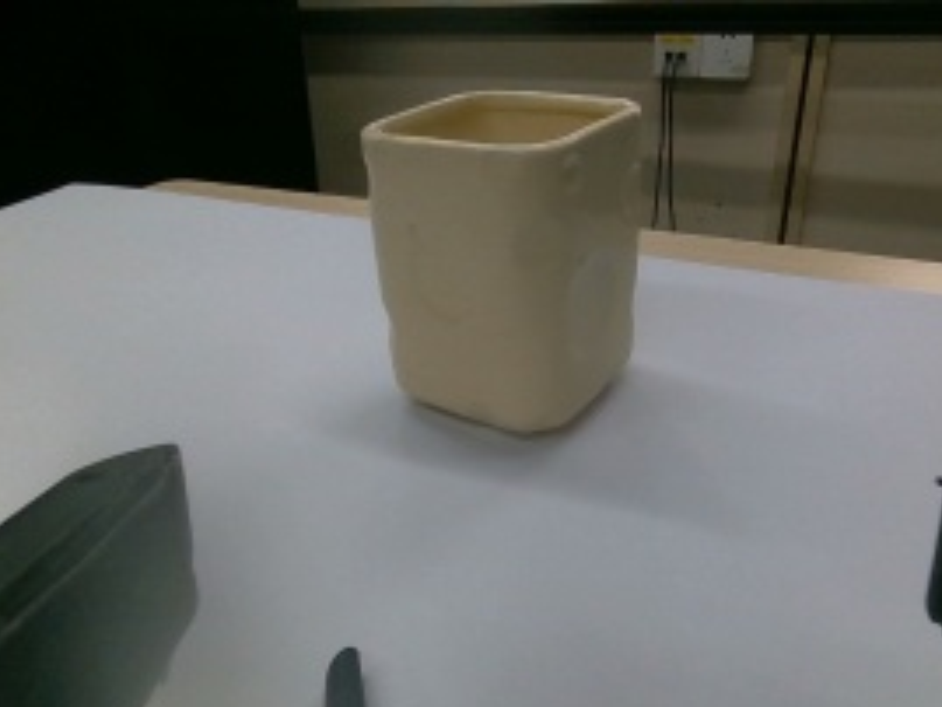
How wide does the cup located at column 509, row 264 measure? Report lengths in centimetres. Tell me briefly.

9.6 centimeters

Estimate the physical length of the cup located at column 509, row 264 from the picture. Report lengths in centimetres. Answer in a sentence.

It's 13.5 centimeters long.

